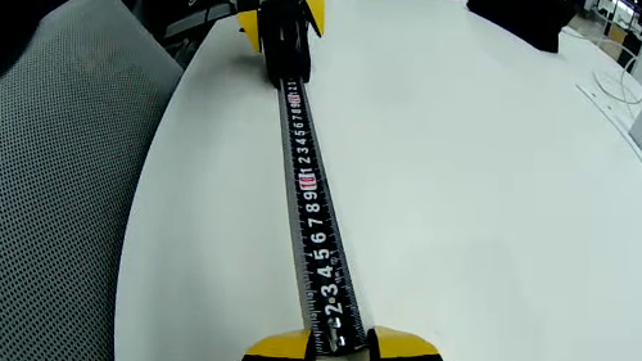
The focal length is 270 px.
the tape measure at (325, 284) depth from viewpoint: 13 centimetres
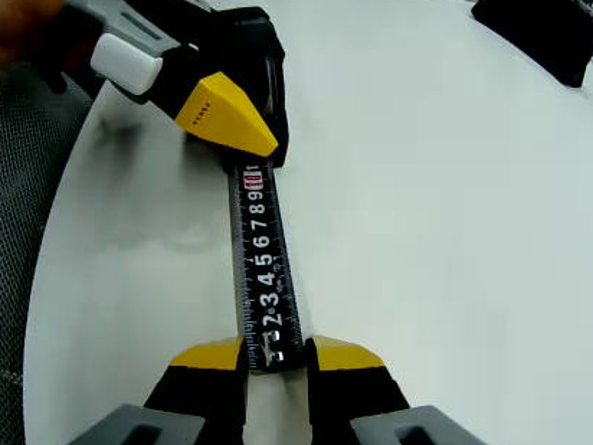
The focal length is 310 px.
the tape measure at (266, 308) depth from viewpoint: 12 centimetres
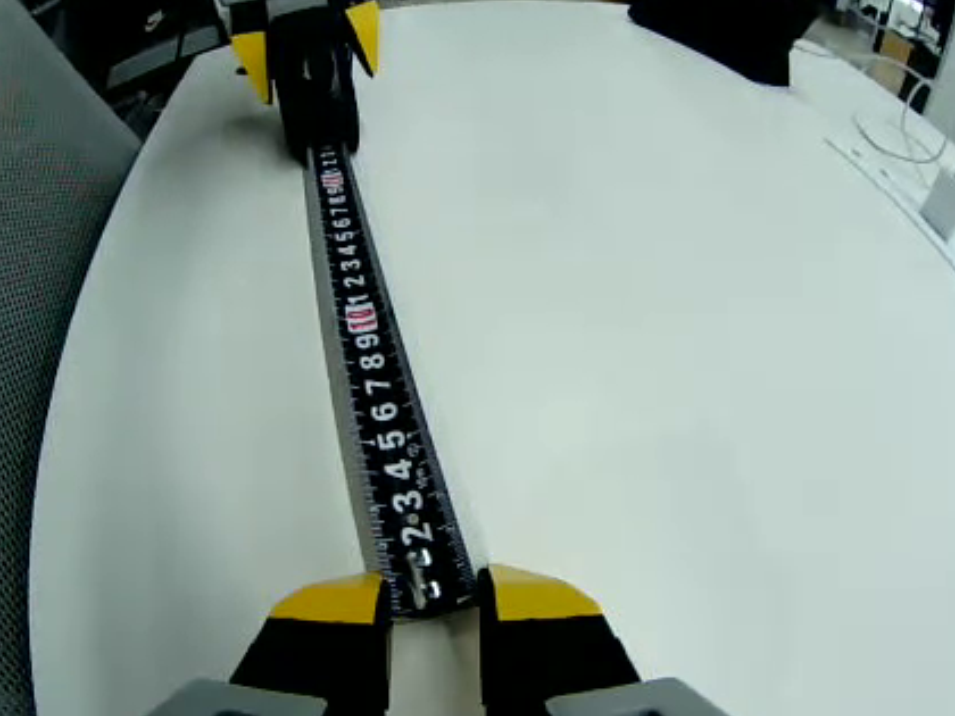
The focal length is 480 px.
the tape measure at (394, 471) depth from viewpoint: 14 centimetres
